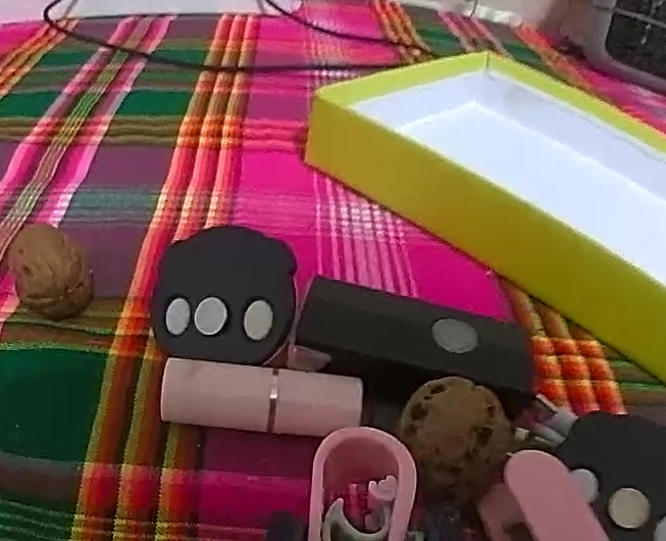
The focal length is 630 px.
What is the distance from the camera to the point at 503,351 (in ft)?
0.547

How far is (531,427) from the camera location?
0.155 metres

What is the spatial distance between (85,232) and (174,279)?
0.067 meters

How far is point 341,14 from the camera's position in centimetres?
50.9

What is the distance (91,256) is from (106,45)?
22.2cm

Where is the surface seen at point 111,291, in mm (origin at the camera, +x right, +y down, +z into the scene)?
(-72, 5, 197)

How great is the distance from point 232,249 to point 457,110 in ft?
0.730

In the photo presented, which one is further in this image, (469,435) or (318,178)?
(318,178)

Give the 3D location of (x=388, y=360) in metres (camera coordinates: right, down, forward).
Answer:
(0.014, 0.023, 0.160)

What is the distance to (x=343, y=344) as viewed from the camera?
0.161 m

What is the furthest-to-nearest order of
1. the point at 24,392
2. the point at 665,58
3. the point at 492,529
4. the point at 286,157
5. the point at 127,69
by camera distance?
the point at 665,58
the point at 127,69
the point at 286,157
the point at 24,392
the point at 492,529

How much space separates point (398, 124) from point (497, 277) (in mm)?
120

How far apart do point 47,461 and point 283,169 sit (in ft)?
0.541

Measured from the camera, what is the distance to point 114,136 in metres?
0.283

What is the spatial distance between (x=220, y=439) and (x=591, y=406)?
114 millimetres

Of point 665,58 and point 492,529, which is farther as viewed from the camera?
point 665,58

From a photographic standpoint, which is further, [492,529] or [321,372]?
[321,372]

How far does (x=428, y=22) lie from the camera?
531 mm

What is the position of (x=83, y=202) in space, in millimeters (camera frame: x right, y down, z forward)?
(-99, -29, 236)

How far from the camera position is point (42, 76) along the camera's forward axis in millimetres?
342

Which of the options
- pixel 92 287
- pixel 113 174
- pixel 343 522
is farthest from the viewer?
pixel 113 174

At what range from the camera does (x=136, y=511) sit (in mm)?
137

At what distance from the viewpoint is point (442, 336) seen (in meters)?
0.167
